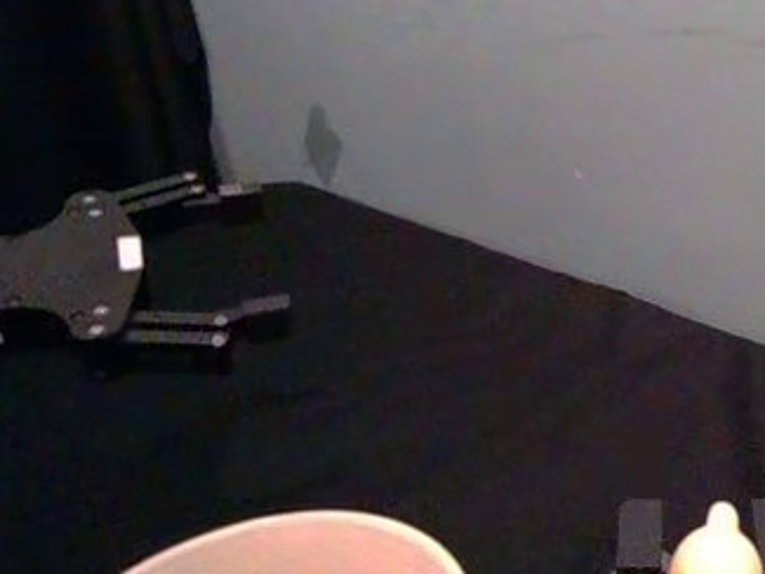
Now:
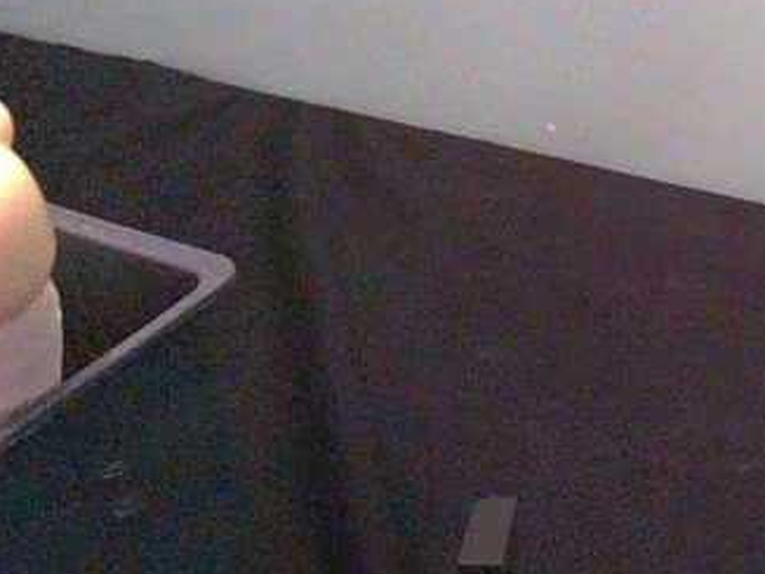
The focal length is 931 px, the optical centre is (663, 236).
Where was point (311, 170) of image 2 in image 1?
out of view
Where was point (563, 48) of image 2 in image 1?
out of view
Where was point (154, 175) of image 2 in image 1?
[641, 409]
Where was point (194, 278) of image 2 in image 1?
moved
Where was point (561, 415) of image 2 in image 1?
out of view
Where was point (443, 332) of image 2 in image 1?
out of view
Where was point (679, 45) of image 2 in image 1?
out of view
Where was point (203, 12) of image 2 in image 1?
[675, 258]
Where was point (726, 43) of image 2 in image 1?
out of view
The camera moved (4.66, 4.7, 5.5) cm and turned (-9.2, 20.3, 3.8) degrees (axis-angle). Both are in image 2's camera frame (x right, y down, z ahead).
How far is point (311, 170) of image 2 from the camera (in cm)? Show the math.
Match in image 1: out of view, so can't triangulate
Estimated depth ≈ 41.6 cm
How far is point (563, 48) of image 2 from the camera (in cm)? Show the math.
Match in image 1: out of view, so can't triangulate
Estimated depth ≈ 42.1 cm
